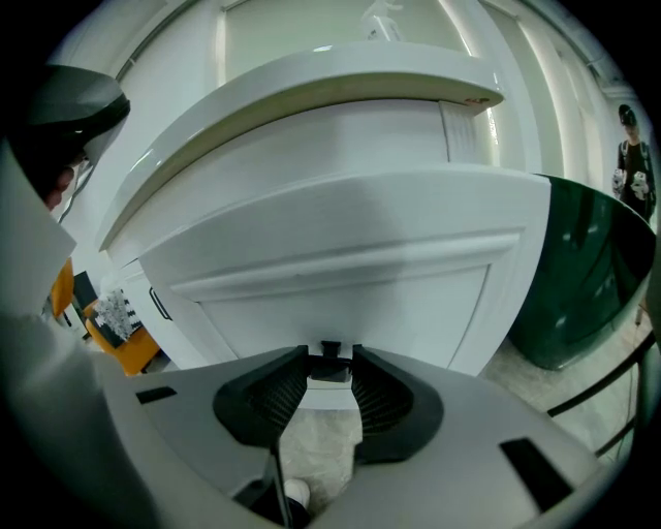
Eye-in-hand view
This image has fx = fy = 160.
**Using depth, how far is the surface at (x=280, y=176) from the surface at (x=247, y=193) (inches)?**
About 2.0 inches.

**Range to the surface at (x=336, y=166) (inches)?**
It's 6.1 inches away.

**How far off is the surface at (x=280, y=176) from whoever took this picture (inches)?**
About 6.5 inches from the camera.

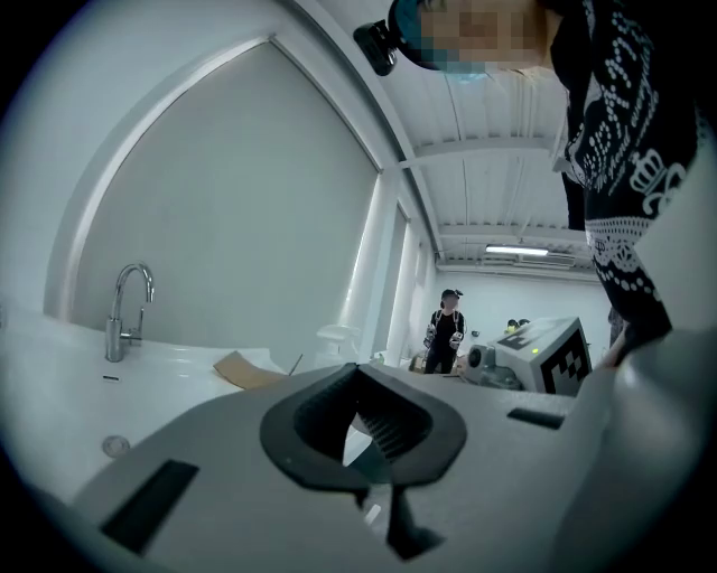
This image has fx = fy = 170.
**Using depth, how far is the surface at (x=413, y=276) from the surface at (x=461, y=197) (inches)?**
About 59.5 inches.

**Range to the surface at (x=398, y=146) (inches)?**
It's 63.4 inches away.

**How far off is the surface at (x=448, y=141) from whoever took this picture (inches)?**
About 56.0 inches from the camera.

